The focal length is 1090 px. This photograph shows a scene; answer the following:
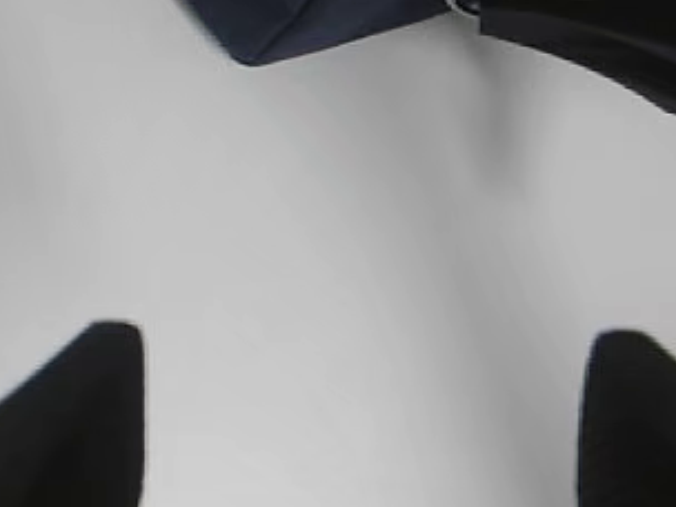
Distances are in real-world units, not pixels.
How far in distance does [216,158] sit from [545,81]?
0.14 meters

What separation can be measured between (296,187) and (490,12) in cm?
11.5

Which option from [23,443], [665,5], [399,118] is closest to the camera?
[23,443]

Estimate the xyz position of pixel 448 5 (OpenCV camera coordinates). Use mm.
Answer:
(39, -87, 379)

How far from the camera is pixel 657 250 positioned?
1.434 feet

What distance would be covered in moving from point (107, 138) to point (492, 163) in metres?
0.14

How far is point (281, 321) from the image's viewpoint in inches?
15.34

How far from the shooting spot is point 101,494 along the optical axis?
0.11 metres

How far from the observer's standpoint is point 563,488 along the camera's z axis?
41.6 cm

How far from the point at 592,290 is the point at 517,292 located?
3.2 cm

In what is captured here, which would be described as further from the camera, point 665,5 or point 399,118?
point 399,118

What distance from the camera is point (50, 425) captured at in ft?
0.31

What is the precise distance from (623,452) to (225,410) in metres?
0.28

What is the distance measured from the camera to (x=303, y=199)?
1.299 ft

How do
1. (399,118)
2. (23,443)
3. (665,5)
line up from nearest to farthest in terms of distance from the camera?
(23,443)
(665,5)
(399,118)

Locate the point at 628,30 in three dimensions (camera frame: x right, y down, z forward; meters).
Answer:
(0.078, -0.060, 0.289)

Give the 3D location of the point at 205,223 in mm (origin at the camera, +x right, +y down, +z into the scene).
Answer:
(-46, -11, 385)

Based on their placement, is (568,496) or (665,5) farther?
(568,496)

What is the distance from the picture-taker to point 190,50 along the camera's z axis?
388mm

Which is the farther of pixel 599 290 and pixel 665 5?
pixel 599 290

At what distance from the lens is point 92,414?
102 millimetres

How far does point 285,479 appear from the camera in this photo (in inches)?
15.18

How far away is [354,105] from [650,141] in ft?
0.41
